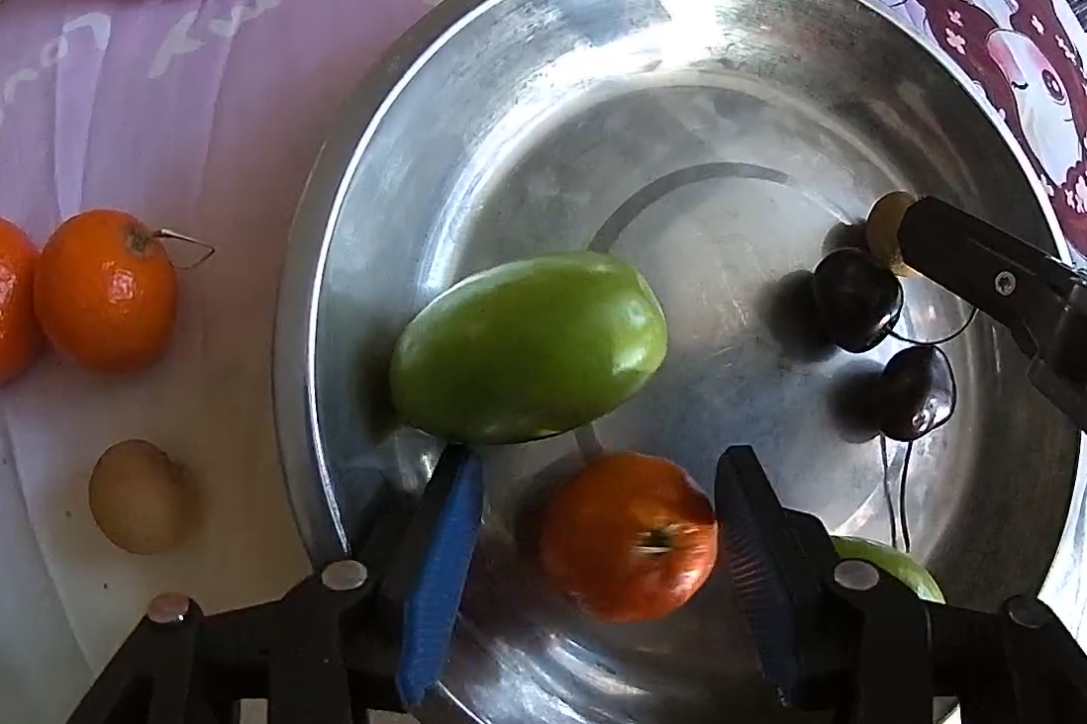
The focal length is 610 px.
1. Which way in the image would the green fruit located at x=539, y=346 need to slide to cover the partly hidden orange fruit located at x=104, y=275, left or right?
Left
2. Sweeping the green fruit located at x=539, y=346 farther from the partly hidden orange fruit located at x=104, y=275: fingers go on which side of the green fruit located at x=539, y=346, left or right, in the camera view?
Left
